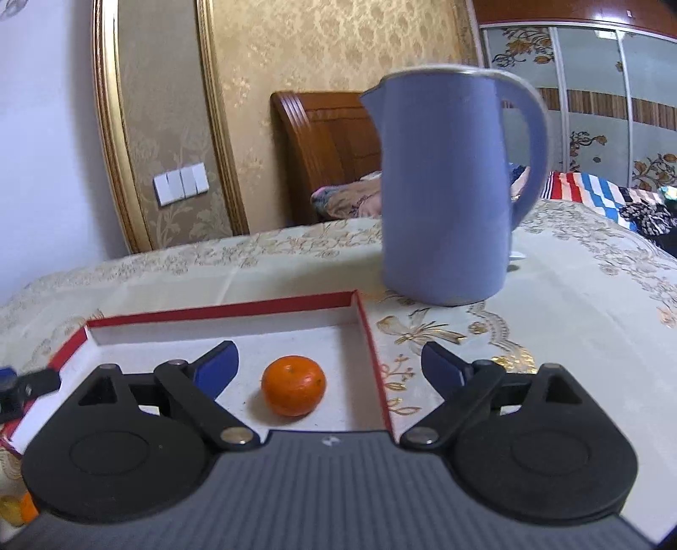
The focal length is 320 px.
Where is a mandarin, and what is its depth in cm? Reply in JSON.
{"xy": [293, 385], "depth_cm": 19.5}
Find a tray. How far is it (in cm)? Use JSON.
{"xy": [220, 312], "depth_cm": 29.0}
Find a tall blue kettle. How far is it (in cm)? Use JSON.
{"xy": [449, 191], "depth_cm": 26.8}
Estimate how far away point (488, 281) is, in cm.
29.7
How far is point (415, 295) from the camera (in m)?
0.318
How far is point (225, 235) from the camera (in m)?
1.052
